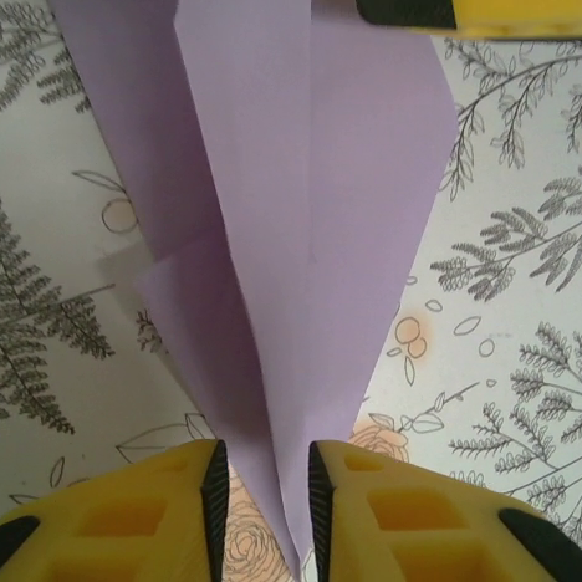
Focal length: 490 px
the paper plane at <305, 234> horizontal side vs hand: Right.
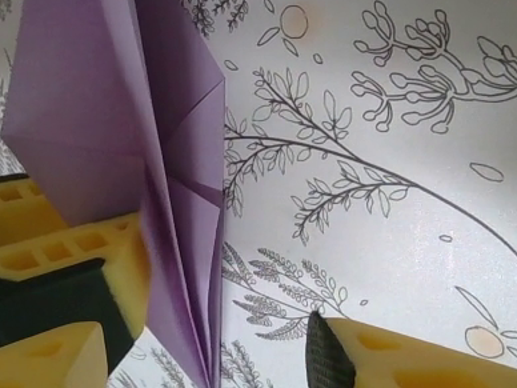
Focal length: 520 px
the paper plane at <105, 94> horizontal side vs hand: Left.
